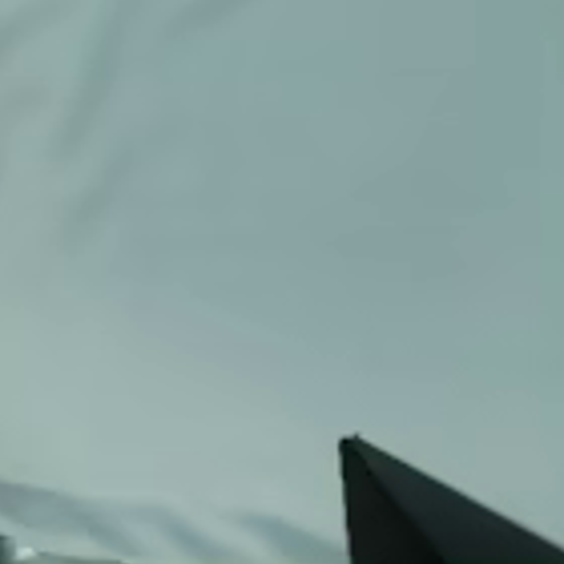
1. camera to the spot at pixel (x=557, y=384) distance pls
Report lengths in cm. Just the number.
31.1
2. What depth does the camera see the spot at pixel (x=134, y=6) at? Report lengths in cm. Just the number.
37.1
3. Give me the difference in range between the spot at pixel (x=175, y=457) and the spot at pixel (x=420, y=94), the first being farther. Report lengths in cm. Just the number.
11.4
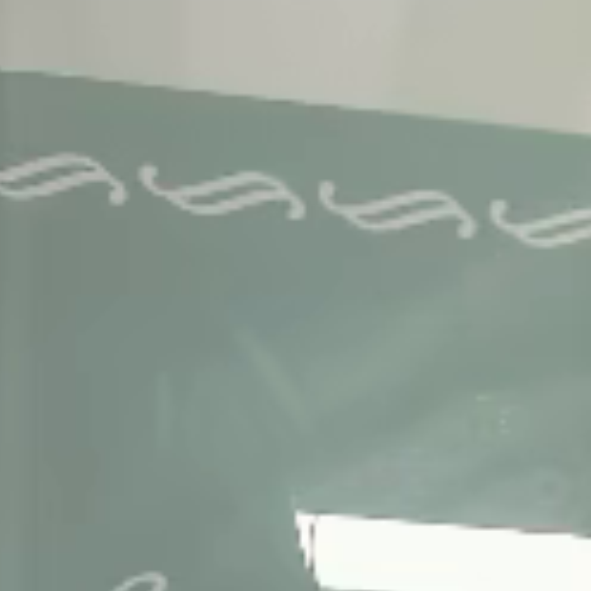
4. camera to the spot at pixel (x=235, y=269) distance pls
Report lengths in cm. Just the number.
23.1
5. What depth does the camera see the spot at pixel (x=240, y=440) at? Report lengths in cm. Just the number.
24.7
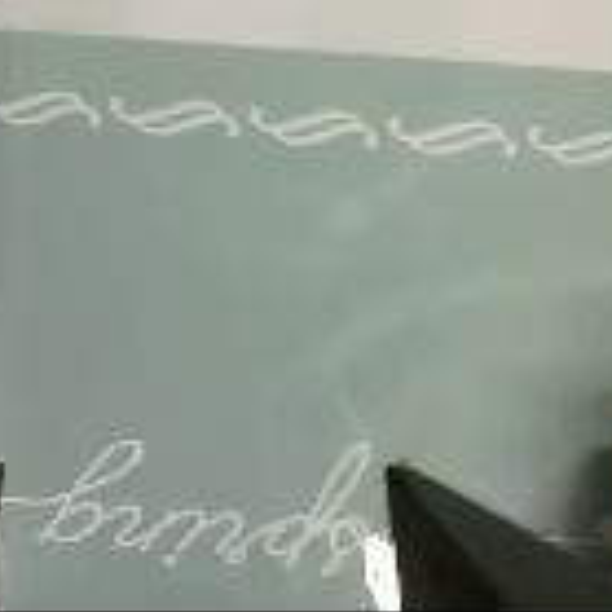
6. camera to the spot at pixel (x=213, y=477) distance pls
Report lengths in cm. Just the number.
29.6
7. What depth does the camera see the spot at pixel (x=521, y=508) at? Report lengths in cm. Just the number.
30.3
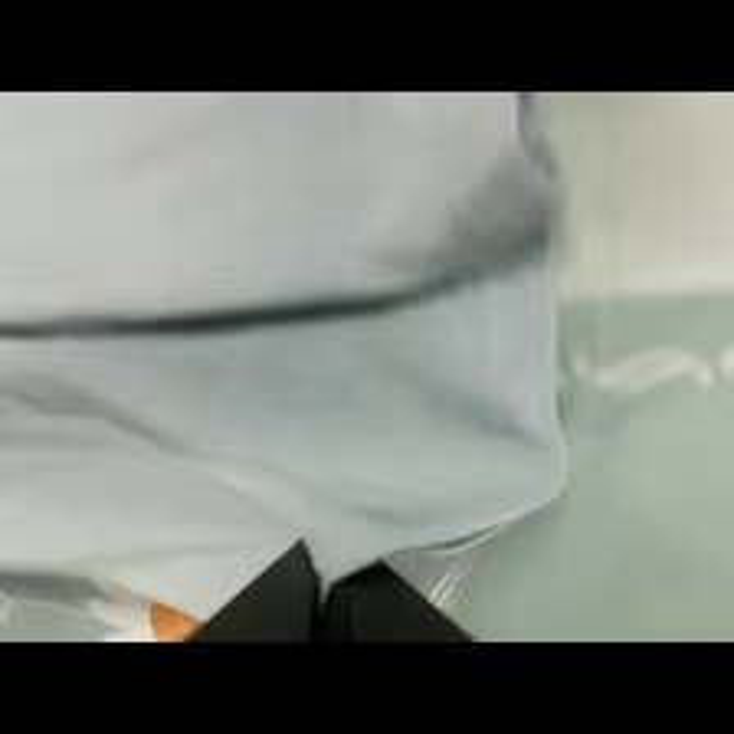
8. camera to the spot at pixel (x=702, y=227) distance pls
Report lengths in cm. Just the number.
17.4
9. What depth does the camera see the spot at pixel (x=312, y=198) at? Report lengths in cm. Just the number.
22.5
